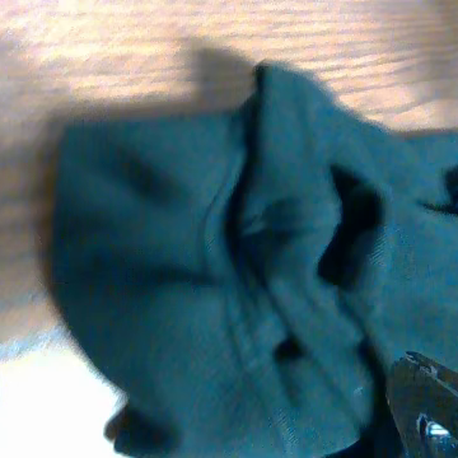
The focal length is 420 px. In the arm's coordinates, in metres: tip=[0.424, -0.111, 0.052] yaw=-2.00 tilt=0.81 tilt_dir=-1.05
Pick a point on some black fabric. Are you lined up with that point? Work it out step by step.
Black fabric: at (294, 246)
Where the gripper would land, going straight down: (112, 352)
Error right in the image ≈ 0.057 m
Error up in the image ≈ 0.037 m
Image right, in the arm's axes = (cos(yaw), sin(yaw)) = (cos(-2.00), sin(-2.00)) = (-0.416, -0.909)
Image up, in the arm's axes = (-sin(yaw), cos(yaw)) = (0.909, -0.416)
Move = error right × image right + error up × image up = 0.057 × (-0.416, -0.909) + 0.037 × (0.909, -0.416) = (0.010, -0.067) m
New position = tip + move = (0.424, -0.111) + (0.010, -0.067) = (0.434, -0.178) m
Distance to move = √(0.010² + (-0.067)²) = 0.068 m
Lined up (within 0.02 m)? 0.068 ≥ 0.02, so no
